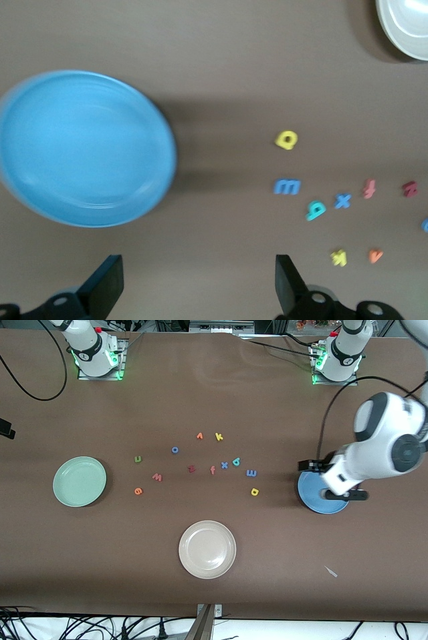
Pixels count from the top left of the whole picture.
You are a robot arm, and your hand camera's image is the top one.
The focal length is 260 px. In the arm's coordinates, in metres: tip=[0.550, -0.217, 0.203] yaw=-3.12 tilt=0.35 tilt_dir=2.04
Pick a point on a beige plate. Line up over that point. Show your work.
Beige plate: at (405, 27)
Spot straight below the gripper: (184, 151)
Offset right in the image ~ 0.287 m
Offset up in the image ~ 0.147 m
Image right, in the arm's axes = (cos(yaw), sin(yaw)) = (cos(-3.12), sin(-3.12)) = (-1.000, -0.022)
Image up, in the arm's axes = (-sin(yaw), cos(yaw)) = (0.022, -1.000)
Move = offset right * image right + offset up * image up = 0.287 * (-1.000, -0.022) + 0.147 * (0.022, -1.000) = (-0.284, -0.153) m
Goal = tip + move = (0.550, -0.217) + (-0.284, -0.153) = (0.266, -0.370) m
Length of the move = sqrt((-0.284)**2 + (-0.153)**2) = 0.323 m
Already lined up (within 0.02 m)? 0.323 >= 0.02, so no
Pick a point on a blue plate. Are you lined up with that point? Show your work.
Blue plate: at (83, 147)
Spot straight below the gripper: (184, 151)
Offset right in the image ~ -0.123 m
Offset up in the image ~ 0.018 m
Image right, in the arm's axes = (cos(yaw), sin(yaw)) = (cos(-3.12), sin(-3.12)) = (-1.000, -0.022)
Image up, in the arm's axes = (-sin(yaw), cos(yaw)) = (0.022, -1.000)
Move = offset right * image right + offset up * image up = -0.123 * (-1.000, -0.022) + 0.018 * (0.022, -1.000) = (0.123, -0.015) m
Goal = tip + move = (0.550, -0.217) + (0.123, -0.015) = (0.673, -0.232) m
Length of the move = sqrt(0.123**2 + (-0.015)**2) = 0.124 m
Lined up (within 0.02 m)? 0.124 >= 0.02, so no
